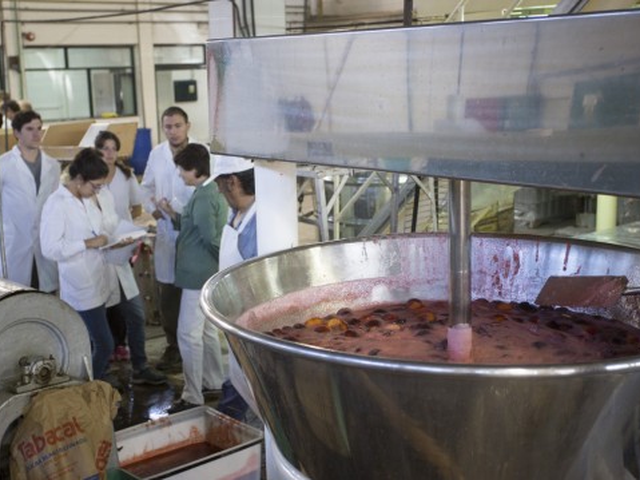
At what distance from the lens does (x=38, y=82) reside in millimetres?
11831

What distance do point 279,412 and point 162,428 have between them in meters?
2.30

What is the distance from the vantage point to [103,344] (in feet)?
13.8

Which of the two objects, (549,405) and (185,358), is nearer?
(549,405)

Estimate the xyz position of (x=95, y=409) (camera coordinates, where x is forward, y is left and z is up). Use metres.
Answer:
(2.50, 0.68, -0.51)

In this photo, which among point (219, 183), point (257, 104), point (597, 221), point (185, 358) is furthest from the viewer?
point (597, 221)

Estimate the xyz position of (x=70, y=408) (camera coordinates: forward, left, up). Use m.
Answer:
(2.43, 0.73, -0.49)

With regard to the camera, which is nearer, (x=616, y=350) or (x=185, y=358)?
(x=616, y=350)

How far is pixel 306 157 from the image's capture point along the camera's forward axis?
110 centimetres

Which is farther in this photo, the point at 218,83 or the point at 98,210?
the point at 98,210

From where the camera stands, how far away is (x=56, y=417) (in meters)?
2.39

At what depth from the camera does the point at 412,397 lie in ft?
3.05

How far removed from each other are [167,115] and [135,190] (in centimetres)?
57

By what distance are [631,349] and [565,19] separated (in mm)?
624

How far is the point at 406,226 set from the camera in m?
6.81

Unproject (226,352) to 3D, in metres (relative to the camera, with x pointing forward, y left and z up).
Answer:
(4.91, 0.55, -0.66)

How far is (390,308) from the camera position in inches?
62.4

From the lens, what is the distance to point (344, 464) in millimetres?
1062

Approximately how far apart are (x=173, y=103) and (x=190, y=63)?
72 cm

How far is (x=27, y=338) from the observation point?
2.51 metres

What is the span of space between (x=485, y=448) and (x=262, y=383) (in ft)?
1.02

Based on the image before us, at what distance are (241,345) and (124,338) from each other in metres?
4.01

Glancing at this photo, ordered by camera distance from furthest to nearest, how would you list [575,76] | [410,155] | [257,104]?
1. [257,104]
2. [410,155]
3. [575,76]
